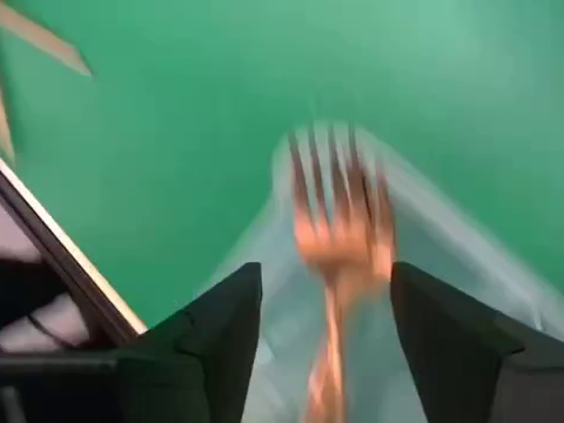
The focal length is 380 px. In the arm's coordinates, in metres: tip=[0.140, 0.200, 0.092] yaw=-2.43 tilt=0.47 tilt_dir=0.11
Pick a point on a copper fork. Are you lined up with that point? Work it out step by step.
Copper fork: at (340, 229)
Spot straight below the gripper: (366, 248)
Error right in the image ~ -0.011 m
Error up in the image ~ 0.007 m
Image right, in the arm's axes = (cos(yaw), sin(yaw)) = (cos(-2.43), sin(-2.43)) = (-0.757, -0.653)
Image up, in the arm's axes = (-sin(yaw), cos(yaw)) = (0.653, -0.757)
Move = error right * image right + error up * image up = -0.011 * (-0.757, -0.653) + 0.007 * (0.653, -0.757) = (0.013, 0.002) m
New position = tip + move = (0.140, 0.200) + (0.013, 0.002) = (0.153, 0.202) m
Length of the move = sqrt(0.013**2 + 0.002**2) = 0.013 m
Lined up (within 0.02 m)? 0.013 < 0.02, so yes
